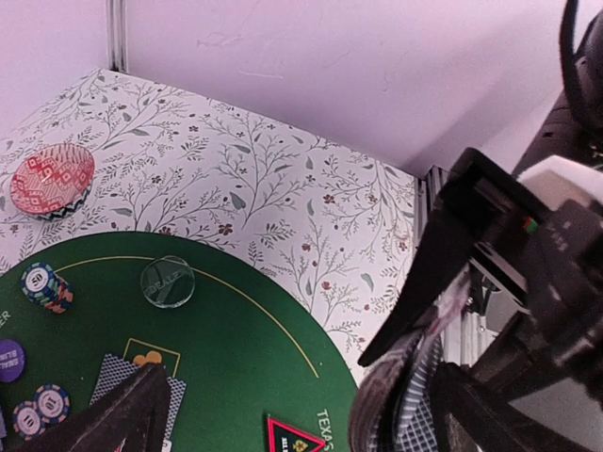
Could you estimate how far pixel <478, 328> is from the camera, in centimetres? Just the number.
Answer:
39.1
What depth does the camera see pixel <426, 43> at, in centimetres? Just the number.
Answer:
44.6
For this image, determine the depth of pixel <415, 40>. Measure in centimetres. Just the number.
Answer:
44.6
